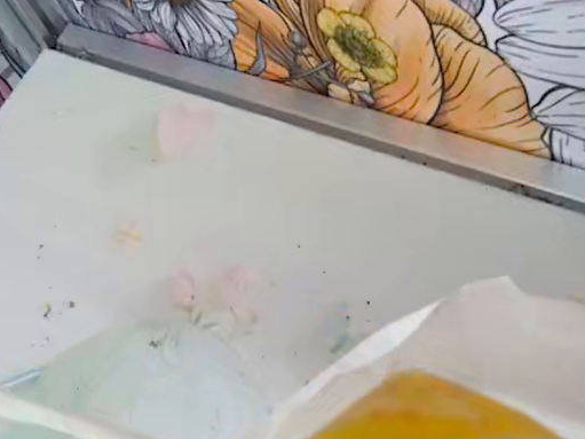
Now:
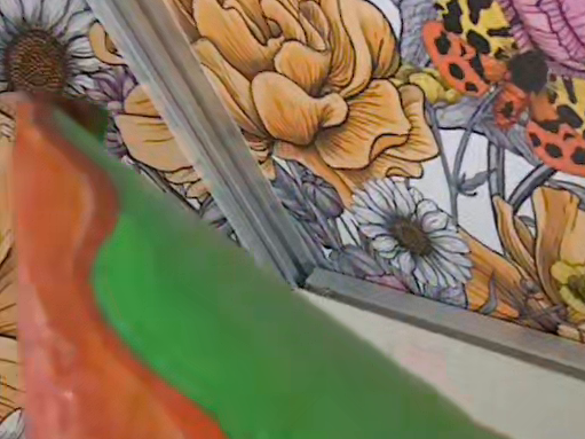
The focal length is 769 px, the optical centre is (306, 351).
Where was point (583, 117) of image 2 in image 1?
out of view
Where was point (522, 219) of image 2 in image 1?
out of view
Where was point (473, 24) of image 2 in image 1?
out of view
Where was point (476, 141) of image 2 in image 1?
out of view
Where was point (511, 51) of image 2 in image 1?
out of view
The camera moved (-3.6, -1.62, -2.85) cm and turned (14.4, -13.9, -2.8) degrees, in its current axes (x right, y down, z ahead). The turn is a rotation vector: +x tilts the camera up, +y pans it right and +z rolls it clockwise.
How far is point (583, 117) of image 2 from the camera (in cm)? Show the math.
Match in image 1: out of view, so can't triangulate
Estimated depth ≈ 44.4 cm
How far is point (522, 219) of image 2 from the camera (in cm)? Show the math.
Match in image 1: out of view, so can't triangulate
Estimated depth ≈ 55.0 cm
